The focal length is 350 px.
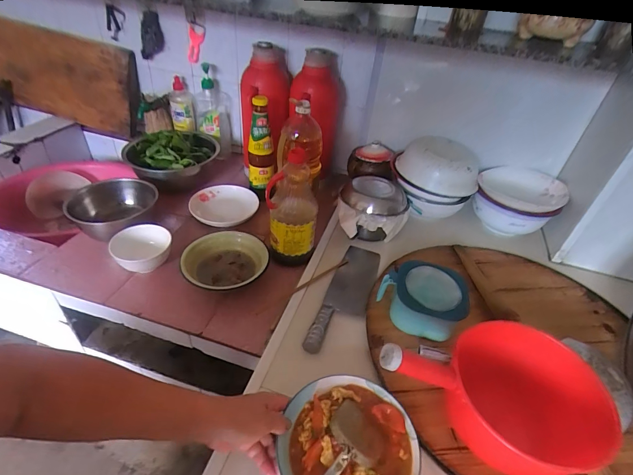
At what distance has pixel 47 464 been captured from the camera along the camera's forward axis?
109.0 centimetres

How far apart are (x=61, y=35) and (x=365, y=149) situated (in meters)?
1.130

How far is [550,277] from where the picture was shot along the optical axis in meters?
0.776

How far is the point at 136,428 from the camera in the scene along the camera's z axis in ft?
1.274

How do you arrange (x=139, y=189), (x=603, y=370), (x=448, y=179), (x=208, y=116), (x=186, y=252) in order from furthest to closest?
(x=208, y=116)
(x=139, y=189)
(x=448, y=179)
(x=186, y=252)
(x=603, y=370)

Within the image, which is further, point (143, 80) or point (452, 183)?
point (143, 80)

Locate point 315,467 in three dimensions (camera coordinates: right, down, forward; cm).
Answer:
(-0.2, 28.7, 44.0)

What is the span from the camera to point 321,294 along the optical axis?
0.686 meters

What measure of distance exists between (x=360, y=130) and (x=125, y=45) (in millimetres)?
890

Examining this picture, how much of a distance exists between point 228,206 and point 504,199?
2.253 ft

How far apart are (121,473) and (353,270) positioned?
997 millimetres

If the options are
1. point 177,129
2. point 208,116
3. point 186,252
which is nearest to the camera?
point 186,252

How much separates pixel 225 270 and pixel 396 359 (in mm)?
433

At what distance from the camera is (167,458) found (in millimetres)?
1138

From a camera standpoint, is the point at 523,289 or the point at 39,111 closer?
the point at 523,289

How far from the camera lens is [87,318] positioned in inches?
29.82

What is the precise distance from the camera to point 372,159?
0.911m

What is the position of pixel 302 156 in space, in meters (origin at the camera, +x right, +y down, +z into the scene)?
(-0.027, -0.158, 0.692)

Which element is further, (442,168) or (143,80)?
(143,80)

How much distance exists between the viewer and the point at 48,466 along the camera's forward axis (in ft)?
3.561

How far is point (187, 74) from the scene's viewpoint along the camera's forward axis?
1230 millimetres

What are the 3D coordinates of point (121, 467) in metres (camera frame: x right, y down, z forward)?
(-0.616, 0.729, 1.115)

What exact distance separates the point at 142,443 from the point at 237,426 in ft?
3.312
